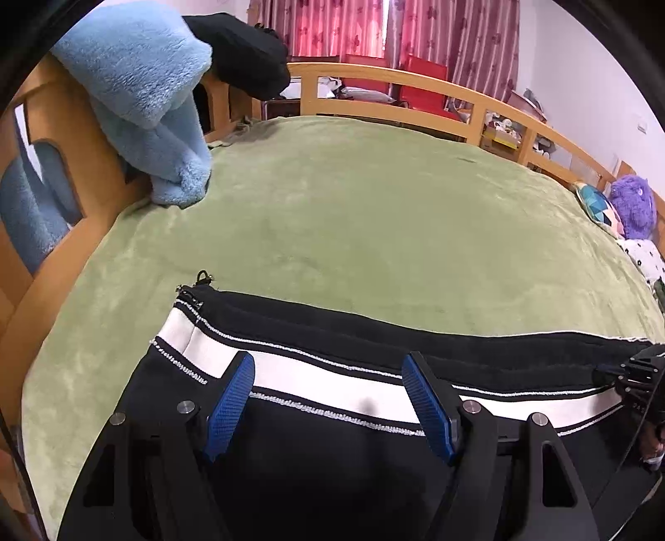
- The surface at 539,331 nearer to the lens than the surface at 449,138?
= yes
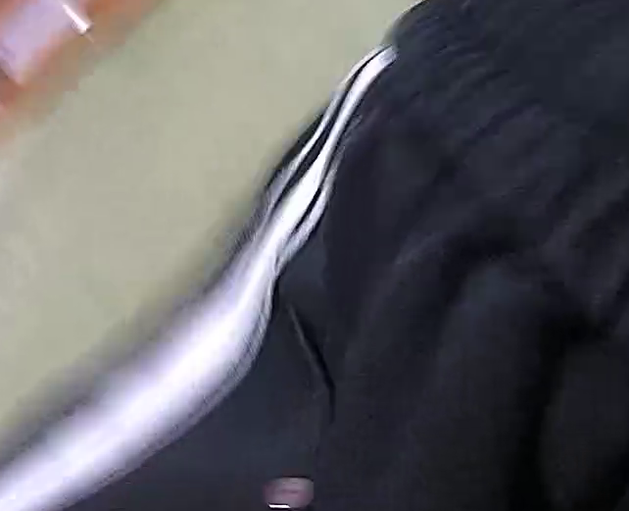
- The surface at 523,462 nearer to the lens than the surface at 37,363?
= yes
